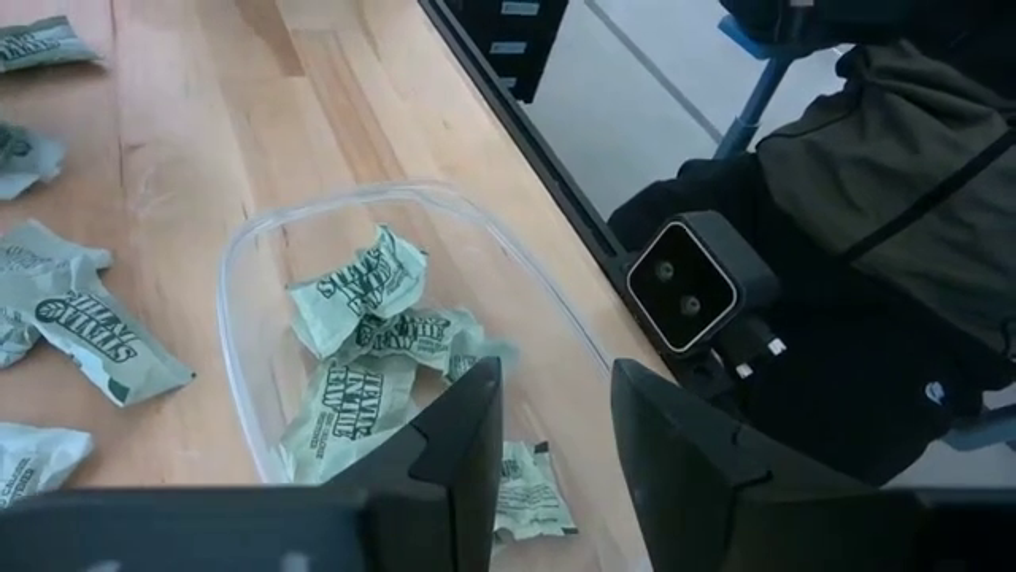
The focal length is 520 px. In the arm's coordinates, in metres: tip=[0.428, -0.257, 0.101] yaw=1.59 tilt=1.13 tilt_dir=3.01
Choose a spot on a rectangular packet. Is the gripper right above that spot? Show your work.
Rectangular packet: at (57, 294)
Spot straight below the gripper: (472, 515)
Gap right in the image ~ -0.140 m
Gap up in the image ~ 0.049 m
Image right, in the arm's axes = (cos(yaw), sin(yaw)) = (cos(1.59), sin(1.59)) = (-0.019, 1.000)
Image up, in the arm's axes = (-sin(yaw), cos(yaw)) = (-1.000, -0.019)
Move = gap right * image right + gap up * image up = -0.140 * (-0.019, 1.000) + 0.049 * (-1.000, -0.019) = (-0.046, -0.141) m
Goal = tip + move = (0.428, -0.257) + (-0.046, -0.141) = (0.382, -0.398) m
Length of the move = sqrt((-0.046)**2 + (-0.141)**2) = 0.148 m
Lined up (within 0.02 m)? 0.148 >= 0.02, so no
